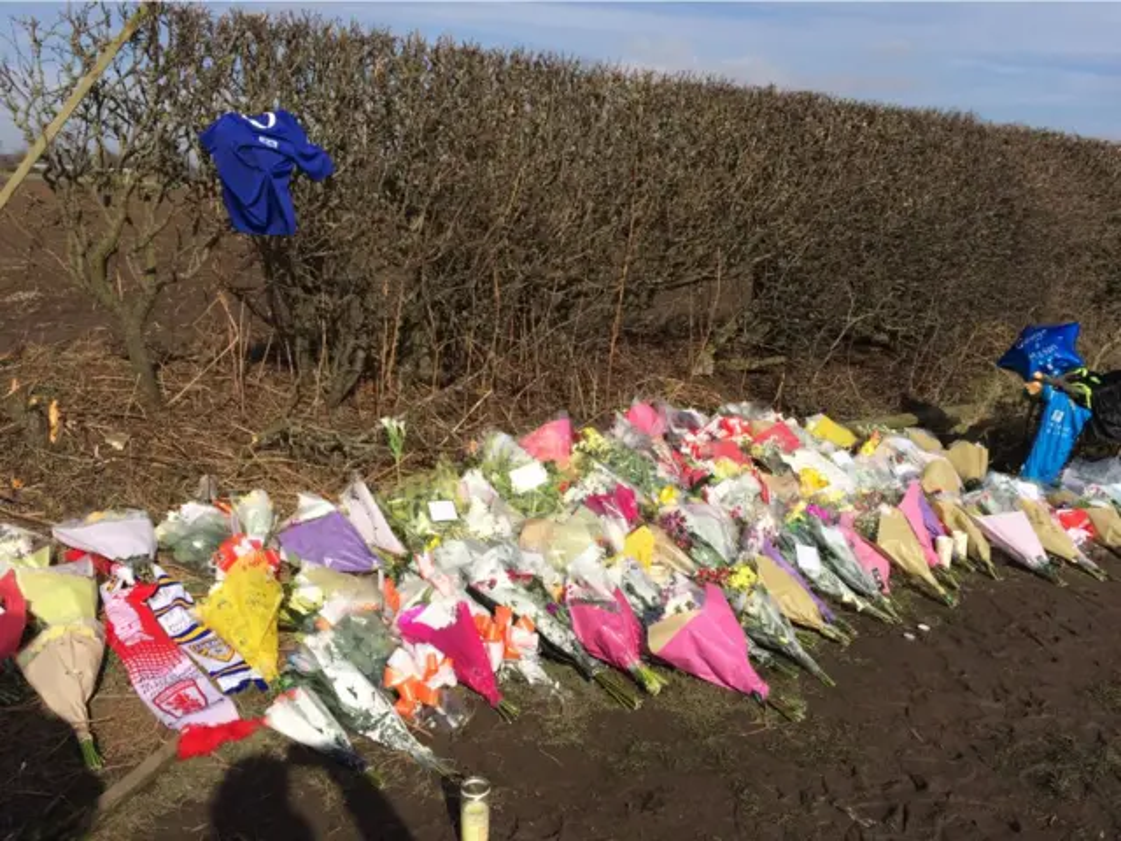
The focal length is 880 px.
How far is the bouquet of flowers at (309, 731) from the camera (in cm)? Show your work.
Opposite edges: (264, 712), (365, 767)
Physical size ≈ 39.4 cm
Size in the image = √((365 − 264)² + (767 − 712)²) = 115 px
Depth = focal length × physical size / size in the image = 880 × 39.4 / 115 = 301.5 cm
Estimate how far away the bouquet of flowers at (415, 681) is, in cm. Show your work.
Opposite edges: (410, 643), (410, 720)
Physical size ≈ 29.1 cm
Size in the image = 720 − 643 = 77 px
Depth = focal length × physical size / size in the image = 880 × 29.1 / 77 = 332.6 cm
